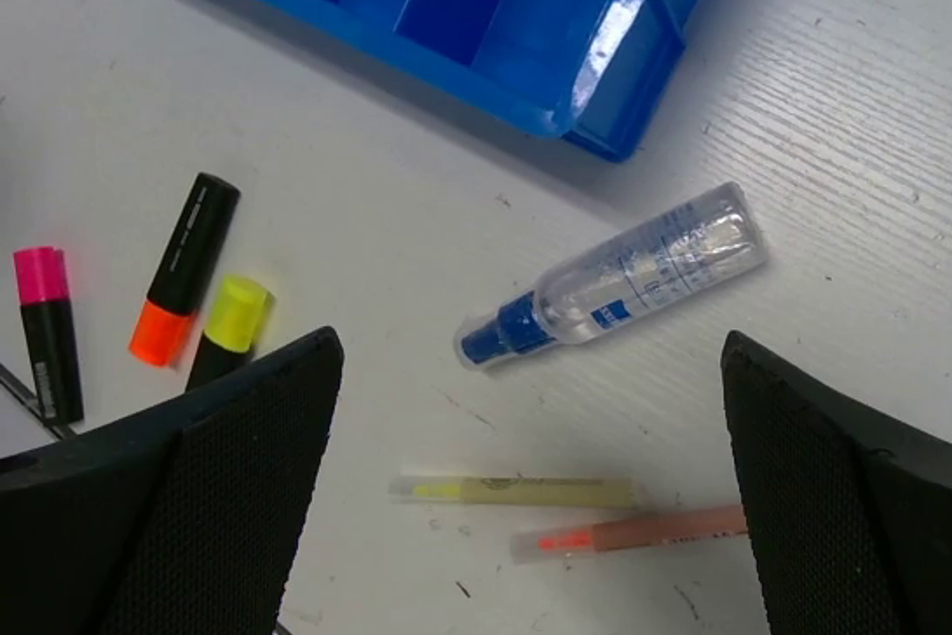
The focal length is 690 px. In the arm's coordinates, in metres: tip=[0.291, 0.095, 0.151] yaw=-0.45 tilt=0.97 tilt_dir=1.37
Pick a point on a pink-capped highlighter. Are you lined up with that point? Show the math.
Pink-capped highlighter: at (40, 267)
Where the gripper would land if lowered vertically: (660, 323)
Error right in the image: about -0.362 m
Error up in the image: about 0.026 m
Image right, in the arm's axes = (cos(yaw), sin(yaw)) = (cos(-0.45), sin(-0.45)) = (0.900, -0.435)
Image up, in the arm's axes = (-sin(yaw), cos(yaw)) = (0.435, 0.900)
Move = error right * image right + error up * image up = -0.362 * (0.900, -0.435) + 0.026 * (0.435, 0.900) = (-0.314, 0.181) m
Target = tip + move = (0.291, 0.095) + (-0.314, 0.181) = (-0.023, 0.276) m
Distance to move = sqrt((-0.314)^2 + 0.181^2) = 0.362 m
Lined up (within 0.02 m)? 0.362 >= 0.02, so no
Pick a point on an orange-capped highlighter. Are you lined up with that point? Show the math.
Orange-capped highlighter: at (180, 285)
Where the gripper would land if lowered vertically: (660, 323)
Error right in the image: about -0.250 m
Error up in the image: about 0.016 m
Image right, in the arm's axes = (cos(yaw), sin(yaw)) = (cos(-0.45), sin(-0.45)) = (0.900, -0.435)
Image up, in the arm's axes = (-sin(yaw), cos(yaw)) = (0.435, 0.900)
Move = error right * image right + error up * image up = -0.250 * (0.900, -0.435) + 0.016 * (0.435, 0.900) = (-0.218, 0.123) m
Target = tip + move = (0.291, 0.095) + (-0.218, 0.123) = (0.073, 0.218) m
Distance to move = sqrt((-0.218)^2 + 0.123^2) = 0.250 m
Lined up (within 0.02 m)? 0.250 >= 0.02, so no
